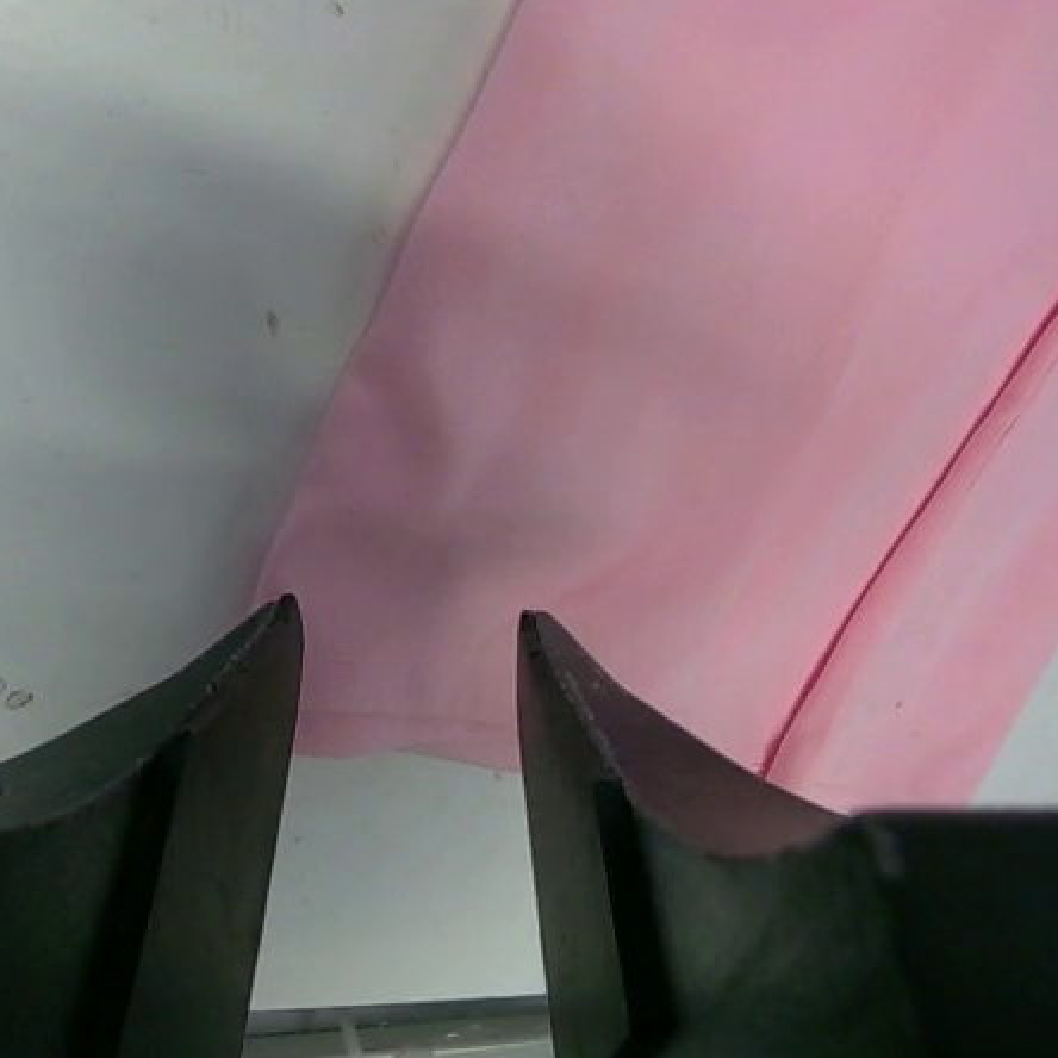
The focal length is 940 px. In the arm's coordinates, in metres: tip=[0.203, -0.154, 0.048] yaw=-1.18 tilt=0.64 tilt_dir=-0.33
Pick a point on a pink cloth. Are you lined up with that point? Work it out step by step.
Pink cloth: at (778, 361)
Spot straight below the gripper: (324, 528)
Offset right in the image: about 0.105 m
Offset up in the image: about 0.024 m
Image right, in the arm's axes = (cos(yaw), sin(yaw)) = (cos(-1.18), sin(-1.18)) = (0.381, -0.925)
Image up, in the arm's axes = (-sin(yaw), cos(yaw)) = (0.925, 0.381)
Move = offset right * image right + offset up * image up = 0.105 * (0.381, -0.925) + 0.024 * (0.925, 0.381) = (0.062, -0.088) m
New position = tip + move = (0.203, -0.154) + (0.062, -0.088) = (0.265, -0.242) m
Distance to move = sqrt(0.062^2 + (-0.088)^2) = 0.108 m
Lined up (within 0.02 m)? 0.108 >= 0.02, so no
